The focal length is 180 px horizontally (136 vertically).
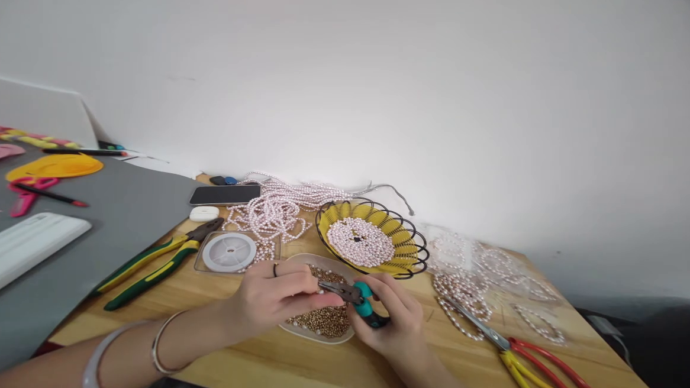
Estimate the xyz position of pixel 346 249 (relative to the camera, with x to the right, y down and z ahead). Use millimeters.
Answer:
(-1, 136, 355)

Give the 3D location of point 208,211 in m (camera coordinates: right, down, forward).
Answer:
(-0.265, 0.046, 0.313)

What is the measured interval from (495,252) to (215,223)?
2.116ft

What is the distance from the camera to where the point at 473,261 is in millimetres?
475

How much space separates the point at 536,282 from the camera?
51.0 cm

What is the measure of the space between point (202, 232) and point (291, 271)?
226 mm

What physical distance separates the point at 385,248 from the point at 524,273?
342mm

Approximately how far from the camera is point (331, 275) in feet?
1.061

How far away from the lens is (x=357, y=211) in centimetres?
45.5

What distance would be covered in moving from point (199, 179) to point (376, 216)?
44.9 centimetres

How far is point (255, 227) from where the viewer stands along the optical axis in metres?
0.310

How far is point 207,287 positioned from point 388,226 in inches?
14.49

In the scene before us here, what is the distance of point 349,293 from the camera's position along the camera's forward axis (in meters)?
0.199

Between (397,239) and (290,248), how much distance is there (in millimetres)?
222

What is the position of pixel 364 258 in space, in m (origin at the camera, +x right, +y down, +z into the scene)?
(0.032, 0.155, 0.357)

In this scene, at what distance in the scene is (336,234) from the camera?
0.383 meters

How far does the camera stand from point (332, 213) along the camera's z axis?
412 mm

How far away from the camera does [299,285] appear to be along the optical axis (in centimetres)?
15.5
